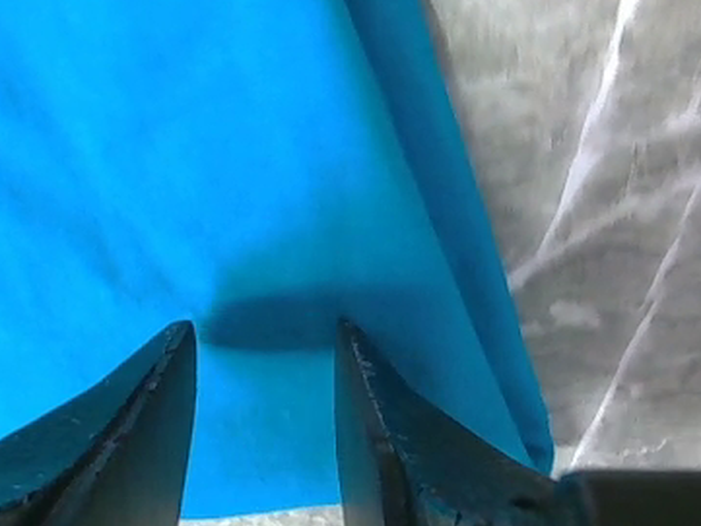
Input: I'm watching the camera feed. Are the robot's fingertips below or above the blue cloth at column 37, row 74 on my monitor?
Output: Below.
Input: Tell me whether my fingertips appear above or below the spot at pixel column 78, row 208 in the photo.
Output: Below.
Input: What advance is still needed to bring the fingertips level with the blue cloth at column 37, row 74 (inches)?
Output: 1.7 in.
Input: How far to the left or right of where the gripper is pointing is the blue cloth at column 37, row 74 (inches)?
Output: 1.8 in left.
